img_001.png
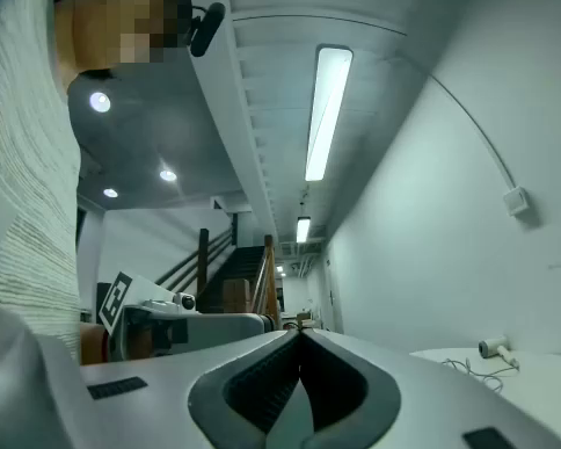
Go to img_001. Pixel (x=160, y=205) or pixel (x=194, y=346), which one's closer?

pixel (x=194, y=346)

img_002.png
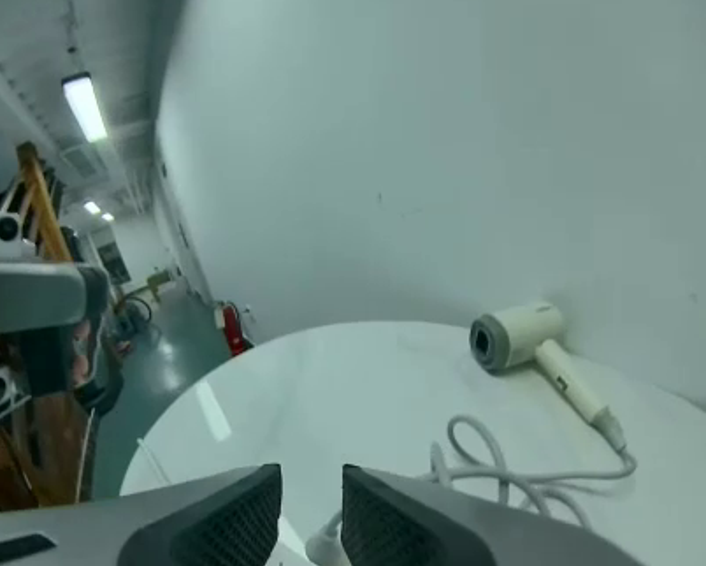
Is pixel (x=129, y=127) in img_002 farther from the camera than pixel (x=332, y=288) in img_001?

no

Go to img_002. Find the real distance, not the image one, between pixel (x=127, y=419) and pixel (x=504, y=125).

7.3 ft

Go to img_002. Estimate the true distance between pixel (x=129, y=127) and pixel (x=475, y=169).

11.1 ft

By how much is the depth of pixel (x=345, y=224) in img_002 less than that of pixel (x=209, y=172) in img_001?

6.0 ft

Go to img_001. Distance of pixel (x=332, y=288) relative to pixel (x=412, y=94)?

11.2 ft

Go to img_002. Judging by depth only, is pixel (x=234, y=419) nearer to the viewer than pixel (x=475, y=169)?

yes

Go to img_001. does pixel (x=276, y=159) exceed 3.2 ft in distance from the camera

yes

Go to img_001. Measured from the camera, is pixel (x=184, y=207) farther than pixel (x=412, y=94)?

yes

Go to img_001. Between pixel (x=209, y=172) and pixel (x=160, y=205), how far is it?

2.9 ft

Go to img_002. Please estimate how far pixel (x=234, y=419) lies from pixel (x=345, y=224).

1.6 ft

